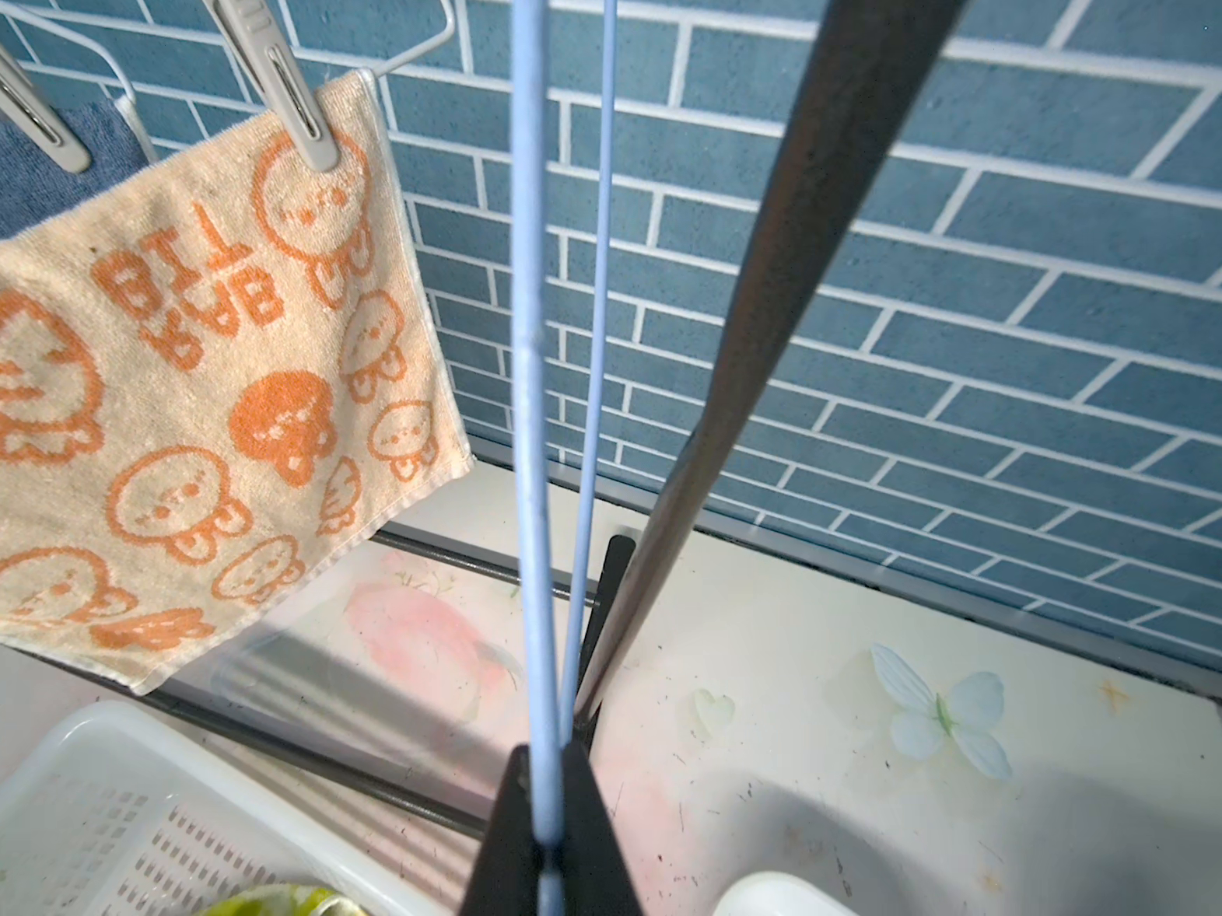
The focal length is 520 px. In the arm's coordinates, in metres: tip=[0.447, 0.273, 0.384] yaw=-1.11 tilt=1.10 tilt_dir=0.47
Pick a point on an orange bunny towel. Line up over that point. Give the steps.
Orange bunny towel: pixel (96, 438)
Spot straight below the gripper: (540, 765)
Error right in the image ≈ -0.174 m
Error up in the image ≈ 0.112 m
Image right, in the arm's axes = (cos(yaw), sin(yaw)) = (cos(-1.11), sin(-1.11)) = (0.445, -0.896)
Image up, in the arm's axes = (-sin(yaw), cos(yaw)) = (0.896, 0.445)
Move = error right × image right + error up × image up = -0.174 × (0.445, -0.896) + 0.112 × (0.896, 0.445) = (0.023, 0.206) m
Target = tip + move = (0.447, 0.273) + (0.023, 0.206) = (0.470, 0.479) m
Distance to move = √(0.023² + 0.206²) = 0.207 m
Lined up before the move (within 0.02 m)? 0.207 ≥ 0.02, so no
